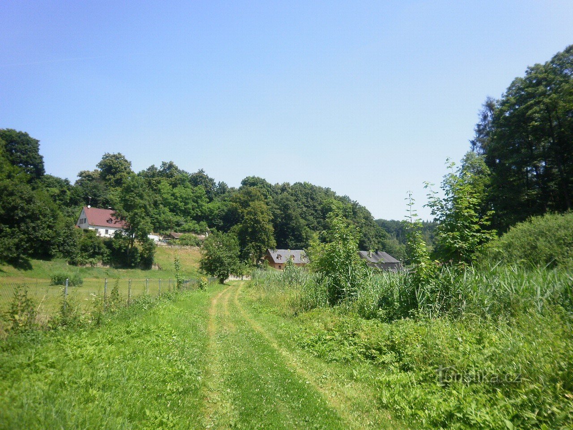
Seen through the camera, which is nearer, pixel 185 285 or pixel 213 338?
pixel 213 338

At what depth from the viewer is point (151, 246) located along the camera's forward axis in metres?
52.6

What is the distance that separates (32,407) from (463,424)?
5.42 metres

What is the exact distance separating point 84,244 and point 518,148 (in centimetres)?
5429

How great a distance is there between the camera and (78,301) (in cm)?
898

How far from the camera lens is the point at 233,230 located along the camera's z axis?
67375mm

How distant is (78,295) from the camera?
9.56 meters

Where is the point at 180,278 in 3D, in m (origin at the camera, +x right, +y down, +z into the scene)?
(-8.75, 5.25, 27.45)

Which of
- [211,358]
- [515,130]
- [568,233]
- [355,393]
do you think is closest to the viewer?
[355,393]

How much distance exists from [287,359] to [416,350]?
3.23m

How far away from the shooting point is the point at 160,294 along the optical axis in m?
18.3

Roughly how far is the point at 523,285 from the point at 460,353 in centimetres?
325

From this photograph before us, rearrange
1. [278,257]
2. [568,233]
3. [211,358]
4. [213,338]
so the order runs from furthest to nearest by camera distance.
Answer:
[278,257], [568,233], [213,338], [211,358]

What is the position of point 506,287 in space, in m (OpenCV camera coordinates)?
(5.52, 1.83, 8.38)

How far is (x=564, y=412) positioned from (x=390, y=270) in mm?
10819

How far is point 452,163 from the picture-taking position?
463 inches

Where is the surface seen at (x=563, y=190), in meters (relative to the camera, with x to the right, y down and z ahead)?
(26.50, -2.38, 31.94)

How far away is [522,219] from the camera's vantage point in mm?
33250

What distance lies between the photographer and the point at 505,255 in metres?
17.6

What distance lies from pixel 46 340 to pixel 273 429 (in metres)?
4.84

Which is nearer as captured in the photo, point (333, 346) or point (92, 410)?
point (92, 410)

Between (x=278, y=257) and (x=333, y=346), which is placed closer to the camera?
(x=333, y=346)

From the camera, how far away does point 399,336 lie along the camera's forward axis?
8.34 meters
